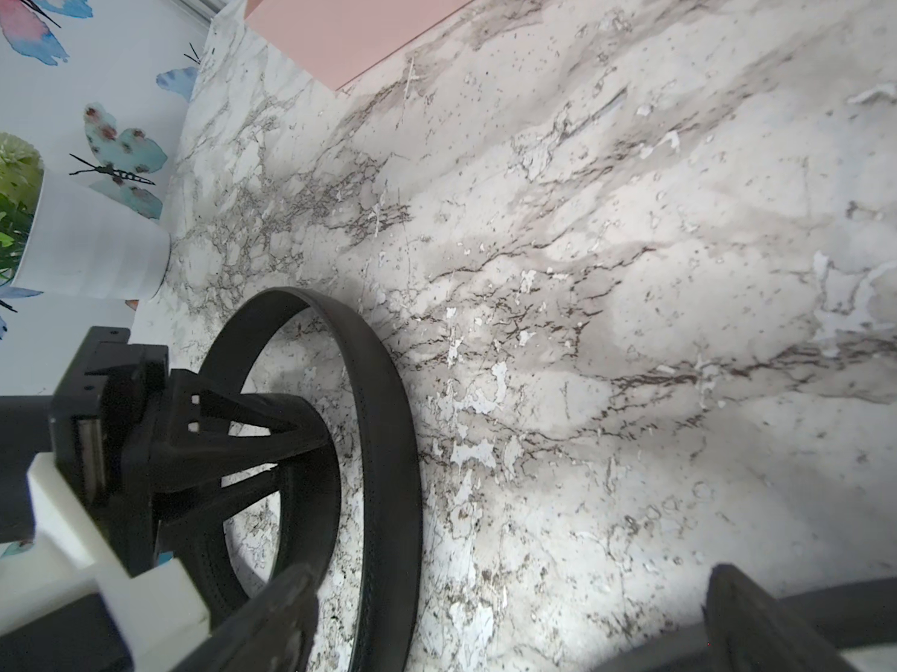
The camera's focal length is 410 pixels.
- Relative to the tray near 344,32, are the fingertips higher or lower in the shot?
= lower
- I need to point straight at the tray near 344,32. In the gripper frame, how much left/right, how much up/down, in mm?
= 109 left; 151 up
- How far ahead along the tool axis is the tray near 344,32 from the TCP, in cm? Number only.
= 27.6
